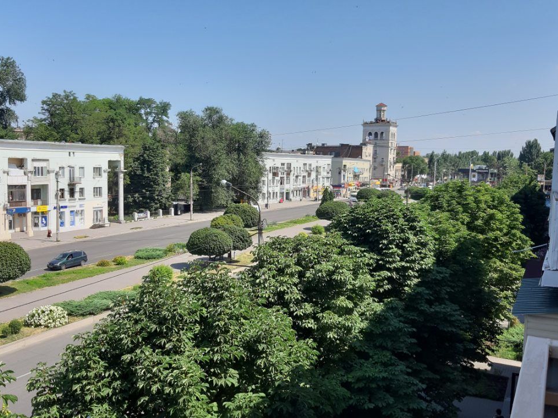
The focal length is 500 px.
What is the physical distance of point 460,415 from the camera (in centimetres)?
1369

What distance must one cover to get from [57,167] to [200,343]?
3824cm

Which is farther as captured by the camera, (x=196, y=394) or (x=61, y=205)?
(x=61, y=205)

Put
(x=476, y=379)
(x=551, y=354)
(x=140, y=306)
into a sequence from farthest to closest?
(x=476, y=379) → (x=140, y=306) → (x=551, y=354)

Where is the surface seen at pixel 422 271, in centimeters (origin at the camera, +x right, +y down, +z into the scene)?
(390, 169, 1352)

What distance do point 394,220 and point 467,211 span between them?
8876 millimetres

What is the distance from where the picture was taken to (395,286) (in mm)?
13397

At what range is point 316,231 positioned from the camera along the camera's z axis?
3139cm

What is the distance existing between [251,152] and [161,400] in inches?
2157

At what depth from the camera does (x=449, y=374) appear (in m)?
12.2

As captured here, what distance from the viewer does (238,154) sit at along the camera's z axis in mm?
60595

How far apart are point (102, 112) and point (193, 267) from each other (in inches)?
2250

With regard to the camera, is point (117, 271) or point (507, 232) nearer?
point (507, 232)

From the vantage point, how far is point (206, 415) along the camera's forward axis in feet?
22.8

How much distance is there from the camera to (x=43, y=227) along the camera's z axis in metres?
40.9

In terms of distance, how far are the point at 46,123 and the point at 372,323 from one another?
58572 mm

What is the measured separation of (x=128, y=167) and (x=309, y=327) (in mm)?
47773

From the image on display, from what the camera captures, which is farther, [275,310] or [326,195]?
[326,195]

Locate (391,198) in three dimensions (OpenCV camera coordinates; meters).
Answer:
(3.66, -0.33, 16.24)

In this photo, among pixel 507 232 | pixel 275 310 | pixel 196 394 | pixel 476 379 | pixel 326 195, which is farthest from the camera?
pixel 326 195

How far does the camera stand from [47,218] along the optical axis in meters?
41.1

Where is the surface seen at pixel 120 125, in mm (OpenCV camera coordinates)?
(-18056, -9473, 55942)

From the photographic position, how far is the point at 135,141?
188 ft
